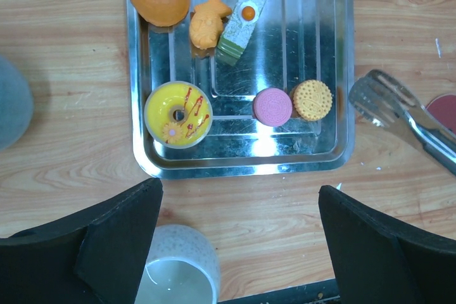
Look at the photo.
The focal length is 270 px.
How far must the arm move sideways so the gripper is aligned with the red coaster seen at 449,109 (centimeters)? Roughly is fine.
right 29 cm
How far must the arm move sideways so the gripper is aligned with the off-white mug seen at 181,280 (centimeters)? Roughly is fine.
left 6 cm
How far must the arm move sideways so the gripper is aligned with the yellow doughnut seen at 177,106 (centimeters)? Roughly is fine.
left 7 cm
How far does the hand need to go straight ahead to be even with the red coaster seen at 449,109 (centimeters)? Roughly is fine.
22 cm
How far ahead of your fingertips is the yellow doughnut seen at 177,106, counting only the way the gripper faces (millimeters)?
130 mm
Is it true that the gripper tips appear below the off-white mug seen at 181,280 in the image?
no
